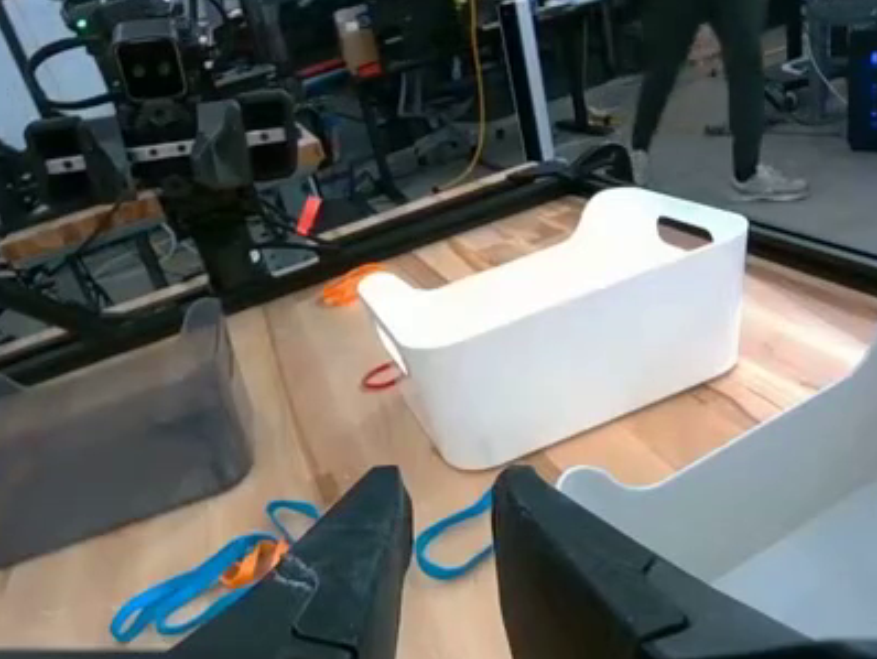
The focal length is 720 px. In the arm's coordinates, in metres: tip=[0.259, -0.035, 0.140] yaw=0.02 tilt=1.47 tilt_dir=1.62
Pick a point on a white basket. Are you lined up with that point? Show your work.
White basket: at (587, 329)
Where the gripper would land if it went straight down: below the image
Error right in the image ≈ 0.062 m
Error up in the image ≈ 0.241 m
Image right, in the arm's axes = (cos(yaw), sin(yaw)) = (cos(0.02), sin(0.02)) = (1.000, 0.020)
Image up, in the arm's axes = (-sin(yaw), cos(yaw)) = (-0.020, 1.000)
Move = error right · image right + error up · image up = 0.062 · (1.000, 0.020) + 0.241 · (-0.020, 1.000) = (0.057, 0.242) m
Target = tip + move = (0.259, -0.035) + (0.057, 0.242) = (0.316, 0.207) m
Length of the move = √(0.057² + 0.242²) = 0.249 m
Lined up (within 0.02 m)? 0.249 ≥ 0.02, so no
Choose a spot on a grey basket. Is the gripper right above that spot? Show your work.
Grey basket: at (93, 450)
Where the gripper would land if it went straight down: below the image
Error right in the image ≈ -0.212 m
Error up in the image ≈ 0.251 m
Image right, in the arm's axes = (cos(yaw), sin(yaw)) = (cos(0.02), sin(0.02)) = (1.000, 0.020)
Image up, in the arm's axes = (-sin(yaw), cos(yaw)) = (-0.020, 1.000)
Move = error right · image right + error up · image up = -0.212 · (1.000, 0.020) + 0.251 · (-0.020, 1.000) = (-0.217, 0.247) m
Target = tip + move = (0.259, -0.035) + (-0.217, 0.247) = (0.042, 0.212) m
Length of the move = √((-0.217)² + 0.247²) = 0.329 m
Lined up (within 0.02 m)? 0.329 ≥ 0.02, so no
